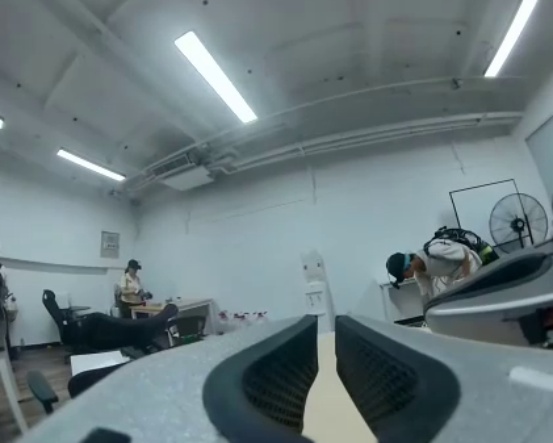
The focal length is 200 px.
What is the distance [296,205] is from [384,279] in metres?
1.76

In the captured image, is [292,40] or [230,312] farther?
[230,312]

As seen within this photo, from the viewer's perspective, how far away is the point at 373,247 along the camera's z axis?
2588mm

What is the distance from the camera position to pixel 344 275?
2663mm

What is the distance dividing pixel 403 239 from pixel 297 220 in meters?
1.65

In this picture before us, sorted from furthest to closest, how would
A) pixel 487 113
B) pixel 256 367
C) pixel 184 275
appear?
pixel 184 275
pixel 487 113
pixel 256 367

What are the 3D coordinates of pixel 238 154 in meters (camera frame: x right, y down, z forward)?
(-0.653, -1.099, 3.258)

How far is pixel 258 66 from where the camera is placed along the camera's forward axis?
2356 mm

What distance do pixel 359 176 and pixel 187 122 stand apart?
9.277 feet

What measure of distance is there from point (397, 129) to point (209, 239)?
11.840 ft

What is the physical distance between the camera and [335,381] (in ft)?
1.58

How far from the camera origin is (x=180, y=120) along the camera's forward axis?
2.76 meters

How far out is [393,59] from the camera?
2.10 metres

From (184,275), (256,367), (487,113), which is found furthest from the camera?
(184,275)

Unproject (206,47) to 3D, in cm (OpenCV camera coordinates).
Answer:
(-65.6, -141.2, 134.8)

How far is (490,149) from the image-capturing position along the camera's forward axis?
6.740ft

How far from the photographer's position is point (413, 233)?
2.41 metres

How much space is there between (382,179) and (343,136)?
945mm

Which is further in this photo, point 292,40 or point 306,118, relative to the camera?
point 306,118

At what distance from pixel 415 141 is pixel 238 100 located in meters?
2.82

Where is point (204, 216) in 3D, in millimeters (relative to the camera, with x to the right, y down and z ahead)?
(-1389, -97, 3854)

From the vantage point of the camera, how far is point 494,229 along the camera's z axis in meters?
1.60

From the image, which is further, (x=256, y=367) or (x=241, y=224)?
(x=241, y=224)
